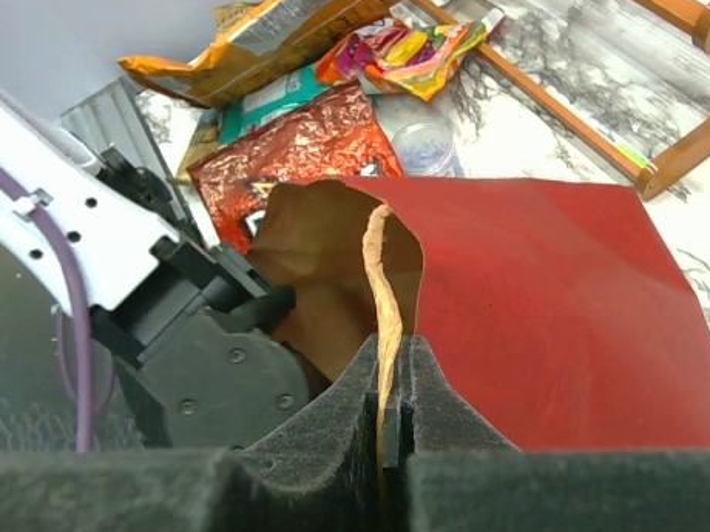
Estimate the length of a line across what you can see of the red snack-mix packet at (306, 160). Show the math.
True span ≈ 16.7 cm
Edges: (208, 210), (378, 125)
Span in pixels = √((378 - 208)² + (210 - 125)²) = 190 px
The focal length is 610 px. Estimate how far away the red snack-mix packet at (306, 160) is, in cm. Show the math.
Distance = focal length · true span / span in pixels = 610 · 16.7 / 190 = 53.6 cm
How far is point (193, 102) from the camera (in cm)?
64.8
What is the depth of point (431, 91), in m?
0.56
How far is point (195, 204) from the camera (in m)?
0.65
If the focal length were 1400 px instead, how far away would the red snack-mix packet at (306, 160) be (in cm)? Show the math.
Distance = focal length · true span / span in pixels = 1400 · 16.7 / 190 = 123.1 cm
